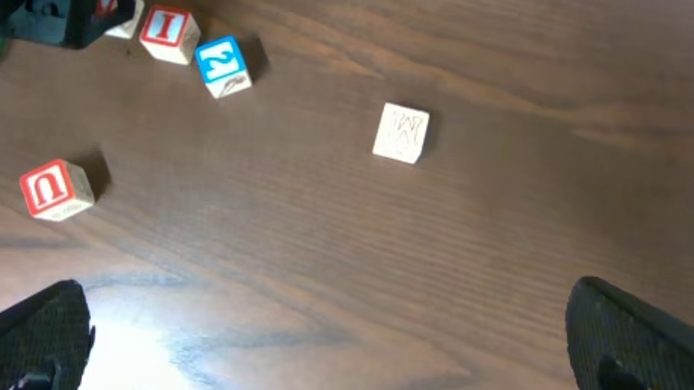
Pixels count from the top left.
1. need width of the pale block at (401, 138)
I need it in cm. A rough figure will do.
3 cm
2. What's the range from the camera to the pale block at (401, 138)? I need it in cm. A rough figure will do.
32 cm
